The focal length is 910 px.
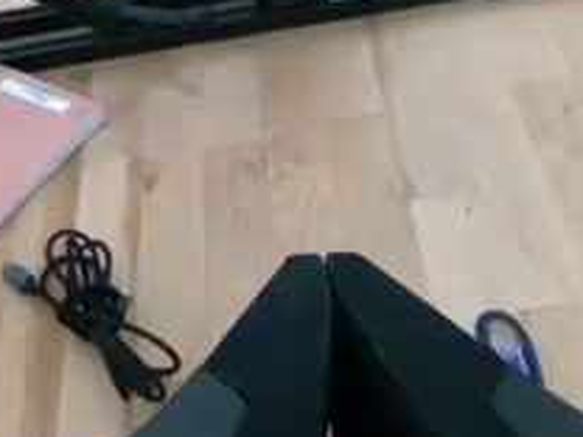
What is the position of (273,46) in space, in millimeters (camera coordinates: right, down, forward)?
(-16, -144, 747)

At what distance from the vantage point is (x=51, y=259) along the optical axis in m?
0.616

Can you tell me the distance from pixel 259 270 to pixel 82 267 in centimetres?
11.5

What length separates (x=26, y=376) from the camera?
57.1 centimetres

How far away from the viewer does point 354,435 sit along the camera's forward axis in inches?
3.56

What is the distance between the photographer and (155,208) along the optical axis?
0.650 m

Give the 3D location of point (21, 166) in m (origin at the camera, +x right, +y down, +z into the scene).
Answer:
(-0.208, -0.040, 0.683)

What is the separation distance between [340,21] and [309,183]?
181 mm

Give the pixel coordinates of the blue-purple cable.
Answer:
(508,345)

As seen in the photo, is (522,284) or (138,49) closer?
(522,284)

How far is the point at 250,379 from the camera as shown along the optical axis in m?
0.074

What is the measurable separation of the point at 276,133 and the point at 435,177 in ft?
0.413

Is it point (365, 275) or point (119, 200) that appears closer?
point (365, 275)

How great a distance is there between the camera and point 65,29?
774mm

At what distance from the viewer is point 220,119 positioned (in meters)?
0.699

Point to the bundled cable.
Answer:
(93, 306)

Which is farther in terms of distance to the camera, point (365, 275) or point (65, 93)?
point (65, 93)

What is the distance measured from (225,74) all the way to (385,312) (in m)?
0.658

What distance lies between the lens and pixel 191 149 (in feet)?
2.239
